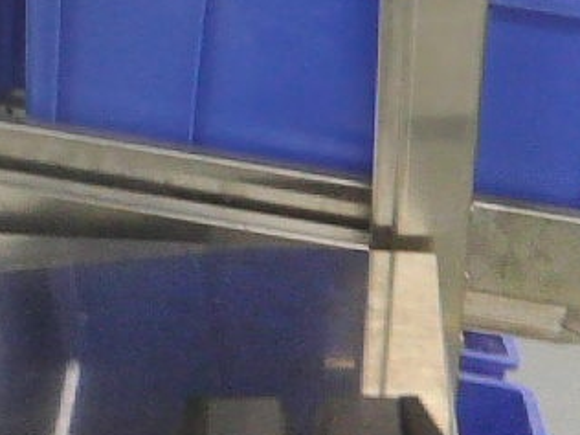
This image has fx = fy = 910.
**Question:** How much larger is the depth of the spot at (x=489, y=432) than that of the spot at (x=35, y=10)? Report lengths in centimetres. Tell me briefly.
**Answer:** The front-to-back separation from the spot at (x=35, y=10) back to the spot at (x=489, y=432) is 52.7 centimetres.

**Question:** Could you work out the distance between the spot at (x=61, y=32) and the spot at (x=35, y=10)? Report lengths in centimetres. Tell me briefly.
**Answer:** The distance separating the spot at (x=61, y=32) and the spot at (x=35, y=10) is roughly 2.2 centimetres.

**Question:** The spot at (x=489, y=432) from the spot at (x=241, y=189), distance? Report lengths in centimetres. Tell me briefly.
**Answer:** As the crow flies, the spot at (x=489, y=432) to the spot at (x=241, y=189) is 67.1 centimetres.

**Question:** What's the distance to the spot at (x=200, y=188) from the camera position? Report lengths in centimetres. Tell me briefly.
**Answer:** The distance between the lens and the spot at (x=200, y=188) is 63.5 centimetres.

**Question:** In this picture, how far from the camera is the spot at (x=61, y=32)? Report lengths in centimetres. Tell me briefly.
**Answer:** From the lens, the spot at (x=61, y=32) is about 63.9 centimetres away.

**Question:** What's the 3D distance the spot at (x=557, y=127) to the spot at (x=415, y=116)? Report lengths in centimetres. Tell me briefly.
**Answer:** Measured point to point, the spot at (x=557, y=127) and the spot at (x=415, y=116) are 12.7 centimetres apart.

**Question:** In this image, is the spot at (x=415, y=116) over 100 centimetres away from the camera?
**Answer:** No.

